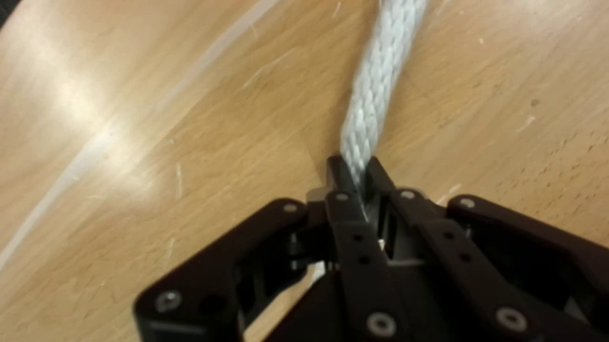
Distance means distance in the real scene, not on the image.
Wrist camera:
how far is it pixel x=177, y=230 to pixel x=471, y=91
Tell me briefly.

Around 0.155 m.

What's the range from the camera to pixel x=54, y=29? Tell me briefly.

Close to 0.146 m.

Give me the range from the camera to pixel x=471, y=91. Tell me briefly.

Somewhere near 0.153 m.

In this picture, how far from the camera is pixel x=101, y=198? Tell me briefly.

About 0.173 m.

